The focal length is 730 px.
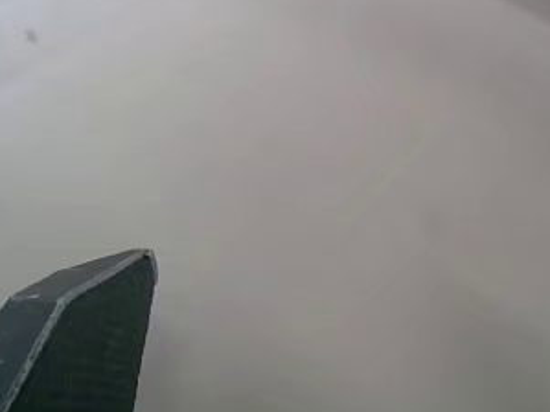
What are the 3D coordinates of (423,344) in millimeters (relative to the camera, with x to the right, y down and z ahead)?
(28, 26, 132)

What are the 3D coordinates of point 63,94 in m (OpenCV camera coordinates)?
(-0.056, -0.030, 0.199)

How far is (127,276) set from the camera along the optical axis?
0.093 meters

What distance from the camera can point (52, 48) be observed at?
215 mm

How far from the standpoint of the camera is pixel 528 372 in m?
0.123

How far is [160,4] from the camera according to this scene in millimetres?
230

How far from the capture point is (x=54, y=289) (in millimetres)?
80

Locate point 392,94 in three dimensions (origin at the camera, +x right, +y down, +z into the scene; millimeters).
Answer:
(31, -30, 192)

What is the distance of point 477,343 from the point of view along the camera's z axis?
131 millimetres

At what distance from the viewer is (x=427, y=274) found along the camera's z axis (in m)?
0.146

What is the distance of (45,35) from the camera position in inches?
8.65

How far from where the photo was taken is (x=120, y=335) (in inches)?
3.50
